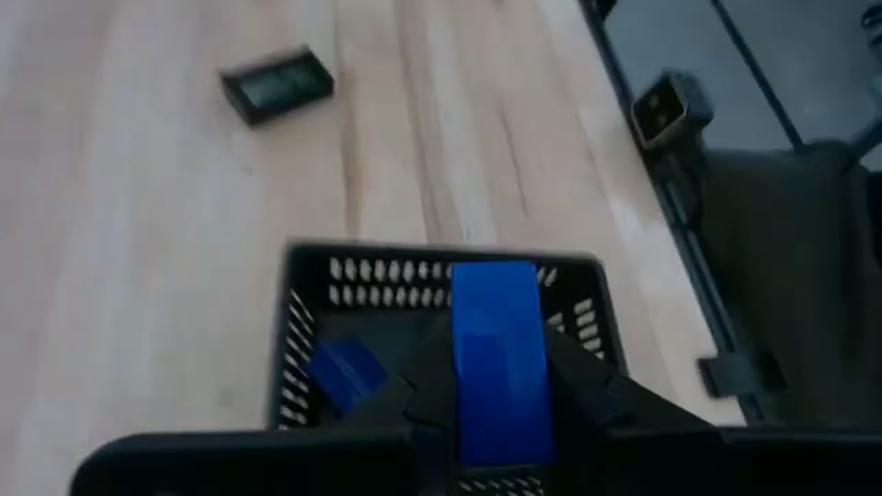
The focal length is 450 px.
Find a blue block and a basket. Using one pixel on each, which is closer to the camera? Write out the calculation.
Blue block: pixel (503, 397), depth ≈ 7.4 cm
Basket: pixel (345, 280), depth ≈ 21.5 cm
Depths: 7.4 < 21.5
Closer: blue block
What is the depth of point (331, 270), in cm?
20.8
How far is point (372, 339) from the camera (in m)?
0.23
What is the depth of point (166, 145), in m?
0.25
